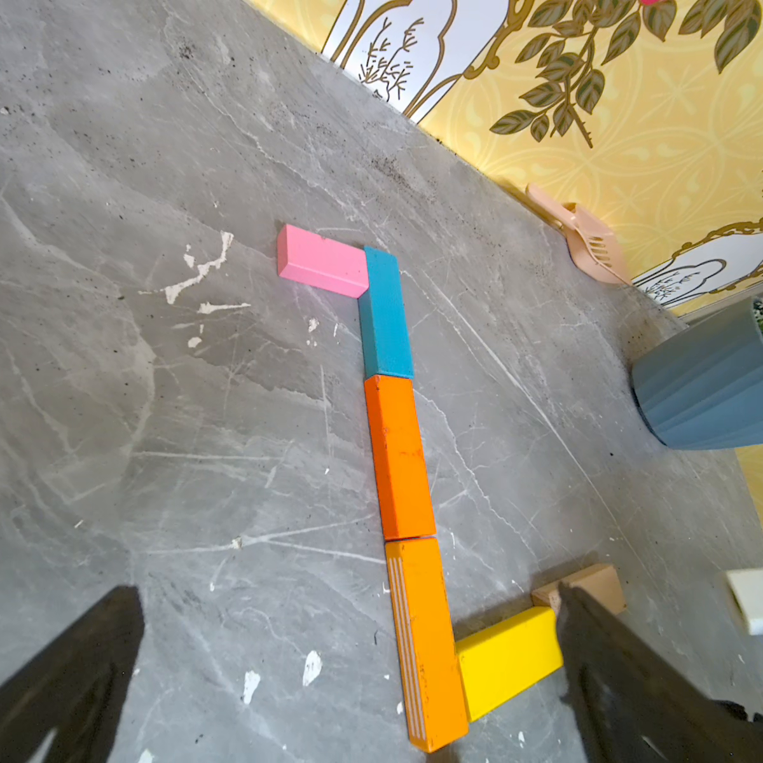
The blue block at (382, 308) is positioned to the gripper's right.
Right now, the orange block at (433, 690) is 15.7 centimetres from the gripper tips.
To face the pink block at (322, 263) head-on, the hand should translate 1.2 centimetres to the left and 2.3 centimetres up.
On the wrist cam picture, the yellow block at (509, 655) is away from where the fingers aim, vertically, by 15.6 centimetres down.
The lateral move that lines the hand up with the yellow block at (509, 655) is 9.5 centimetres to the right.
